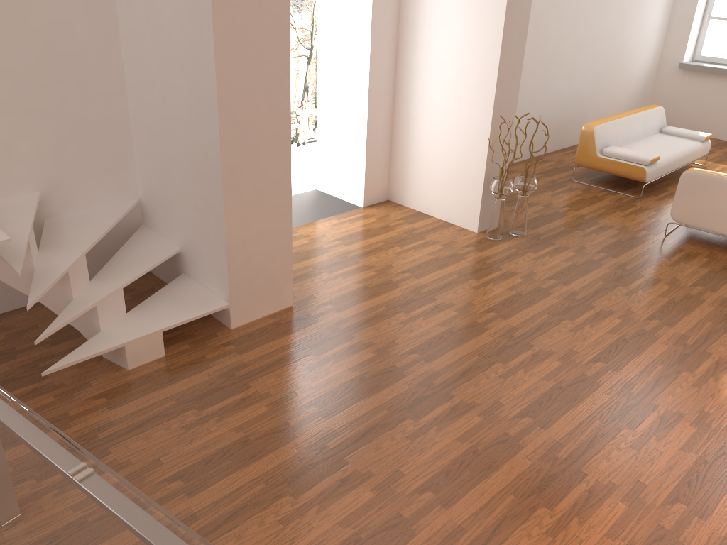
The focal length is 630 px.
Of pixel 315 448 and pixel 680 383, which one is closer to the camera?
pixel 315 448

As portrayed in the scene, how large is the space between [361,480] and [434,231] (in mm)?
3144

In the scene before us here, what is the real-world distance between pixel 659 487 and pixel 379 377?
1.52m

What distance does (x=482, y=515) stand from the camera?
2.74 meters

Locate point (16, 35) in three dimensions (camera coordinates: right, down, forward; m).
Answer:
(-2.00, -1.37, 3.62)

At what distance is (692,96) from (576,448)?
327 inches

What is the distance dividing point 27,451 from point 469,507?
5.88 feet

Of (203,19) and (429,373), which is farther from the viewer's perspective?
(429,373)

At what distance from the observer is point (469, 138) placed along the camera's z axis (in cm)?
545

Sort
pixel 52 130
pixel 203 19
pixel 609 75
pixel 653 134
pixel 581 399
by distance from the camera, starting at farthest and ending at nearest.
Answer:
pixel 609 75 → pixel 653 134 → pixel 52 130 → pixel 581 399 → pixel 203 19

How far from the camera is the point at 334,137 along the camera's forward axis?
621 cm

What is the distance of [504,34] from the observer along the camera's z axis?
16.3 ft

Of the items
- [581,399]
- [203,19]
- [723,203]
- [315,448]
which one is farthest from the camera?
[723,203]

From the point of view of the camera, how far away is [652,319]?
4.37 m

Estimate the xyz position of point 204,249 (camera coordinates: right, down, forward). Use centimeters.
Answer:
(-101, -15, 400)

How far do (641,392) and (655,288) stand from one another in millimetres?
1484

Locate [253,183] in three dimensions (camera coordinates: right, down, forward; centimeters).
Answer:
(-66, -53, 376)

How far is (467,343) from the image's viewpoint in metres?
4.00

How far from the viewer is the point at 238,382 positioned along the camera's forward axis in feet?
11.6

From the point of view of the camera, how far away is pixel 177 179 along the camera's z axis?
13.1 ft

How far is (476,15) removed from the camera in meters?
5.07

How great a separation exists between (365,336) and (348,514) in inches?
57.6

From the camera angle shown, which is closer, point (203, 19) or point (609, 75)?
point (203, 19)
